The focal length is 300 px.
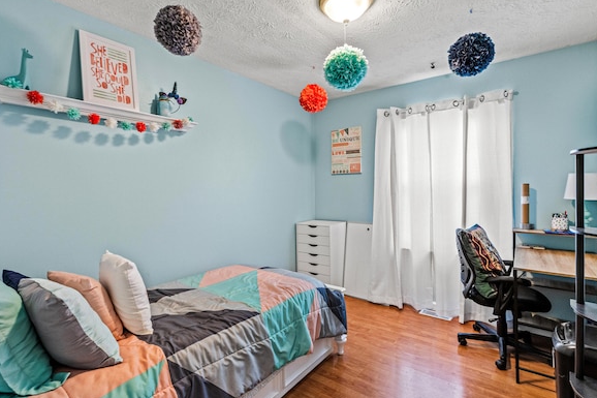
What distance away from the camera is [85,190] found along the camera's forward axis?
208 centimetres

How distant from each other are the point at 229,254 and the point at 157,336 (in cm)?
156

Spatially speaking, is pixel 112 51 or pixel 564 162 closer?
pixel 112 51

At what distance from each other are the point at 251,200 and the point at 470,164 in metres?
2.31

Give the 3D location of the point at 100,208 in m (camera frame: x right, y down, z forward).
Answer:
(-1.43, 0.07, 2.16)

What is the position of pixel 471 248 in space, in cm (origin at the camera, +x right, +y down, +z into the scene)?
(135, 39, 243)

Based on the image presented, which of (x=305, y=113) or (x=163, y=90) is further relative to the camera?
(x=305, y=113)

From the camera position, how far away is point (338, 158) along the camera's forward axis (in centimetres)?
408

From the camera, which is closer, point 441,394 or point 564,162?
point 441,394

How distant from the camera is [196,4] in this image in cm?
197

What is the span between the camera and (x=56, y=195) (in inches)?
76.8

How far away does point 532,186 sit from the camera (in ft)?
9.44

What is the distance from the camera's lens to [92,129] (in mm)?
2122

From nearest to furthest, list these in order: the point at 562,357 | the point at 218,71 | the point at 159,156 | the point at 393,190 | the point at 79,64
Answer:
the point at 562,357
the point at 79,64
the point at 159,156
the point at 218,71
the point at 393,190

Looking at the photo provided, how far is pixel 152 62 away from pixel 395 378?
3.06 m

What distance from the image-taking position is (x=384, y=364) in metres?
2.39

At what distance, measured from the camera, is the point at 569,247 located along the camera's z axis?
2.75 metres

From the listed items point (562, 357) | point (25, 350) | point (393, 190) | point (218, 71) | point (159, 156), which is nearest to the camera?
point (25, 350)

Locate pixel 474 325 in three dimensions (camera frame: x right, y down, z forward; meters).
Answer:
(1.65, 1.18, 2.94)

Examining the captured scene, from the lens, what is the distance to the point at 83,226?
2073 millimetres

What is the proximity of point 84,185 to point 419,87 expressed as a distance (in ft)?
11.0

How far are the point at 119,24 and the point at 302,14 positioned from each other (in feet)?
4.46

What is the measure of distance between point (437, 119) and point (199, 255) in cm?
281
